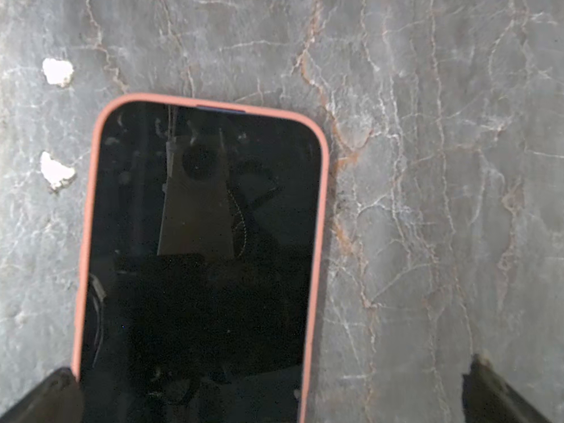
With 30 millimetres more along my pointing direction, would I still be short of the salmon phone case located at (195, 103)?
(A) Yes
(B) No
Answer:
A
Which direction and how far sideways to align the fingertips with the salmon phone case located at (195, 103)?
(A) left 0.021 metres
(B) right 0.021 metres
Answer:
A
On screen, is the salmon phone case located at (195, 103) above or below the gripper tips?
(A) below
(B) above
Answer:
B
